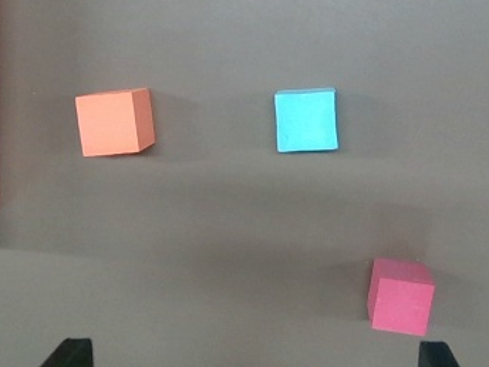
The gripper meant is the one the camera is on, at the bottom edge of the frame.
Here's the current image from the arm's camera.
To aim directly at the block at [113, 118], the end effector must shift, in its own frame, up.
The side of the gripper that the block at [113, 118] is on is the left.
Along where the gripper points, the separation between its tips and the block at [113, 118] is 40.3 cm.
